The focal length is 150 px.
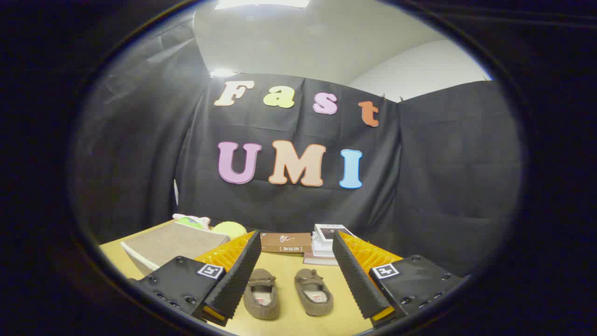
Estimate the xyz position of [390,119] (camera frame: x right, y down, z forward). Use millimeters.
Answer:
(831, -595, 1180)

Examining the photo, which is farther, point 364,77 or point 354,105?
point 364,77

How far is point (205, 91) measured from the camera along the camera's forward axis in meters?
0.854

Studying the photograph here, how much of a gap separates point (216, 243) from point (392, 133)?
1.463m

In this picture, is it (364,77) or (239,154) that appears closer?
(239,154)

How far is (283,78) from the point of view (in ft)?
3.373

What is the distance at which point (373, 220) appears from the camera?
108.3 cm

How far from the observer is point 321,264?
0.512m

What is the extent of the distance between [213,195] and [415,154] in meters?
1.594

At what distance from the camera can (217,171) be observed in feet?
3.101

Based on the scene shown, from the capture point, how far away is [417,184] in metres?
0.927

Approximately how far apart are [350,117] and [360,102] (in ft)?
0.807

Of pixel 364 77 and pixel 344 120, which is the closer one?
pixel 344 120

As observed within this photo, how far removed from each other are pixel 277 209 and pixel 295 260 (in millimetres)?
517

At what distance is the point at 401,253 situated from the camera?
84.0 cm

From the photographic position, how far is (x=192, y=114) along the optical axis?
83.9 cm

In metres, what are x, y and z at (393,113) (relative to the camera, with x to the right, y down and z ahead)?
(0.891, -0.673, 1.185)
